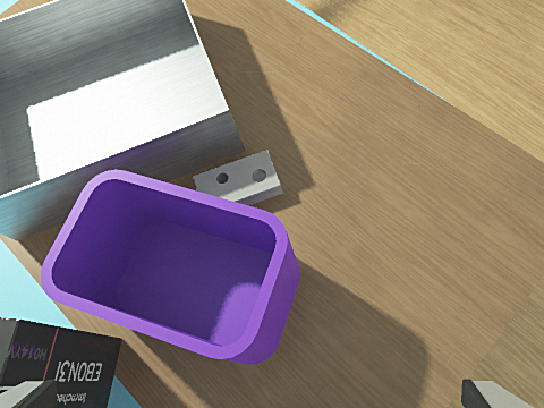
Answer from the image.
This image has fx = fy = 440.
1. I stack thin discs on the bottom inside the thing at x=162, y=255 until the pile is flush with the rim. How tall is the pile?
7.4cm
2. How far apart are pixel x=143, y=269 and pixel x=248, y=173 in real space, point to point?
10.3cm
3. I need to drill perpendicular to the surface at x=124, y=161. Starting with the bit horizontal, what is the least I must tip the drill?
0°
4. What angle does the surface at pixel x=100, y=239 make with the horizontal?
90°
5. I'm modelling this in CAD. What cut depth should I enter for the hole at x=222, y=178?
1.3cm
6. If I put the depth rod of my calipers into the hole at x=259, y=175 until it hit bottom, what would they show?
0.5cm
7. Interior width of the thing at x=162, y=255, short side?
7.0cm
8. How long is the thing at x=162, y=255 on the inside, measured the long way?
11.6cm
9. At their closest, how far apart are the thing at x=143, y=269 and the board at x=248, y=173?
0.6cm
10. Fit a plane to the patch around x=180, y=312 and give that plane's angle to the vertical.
90°
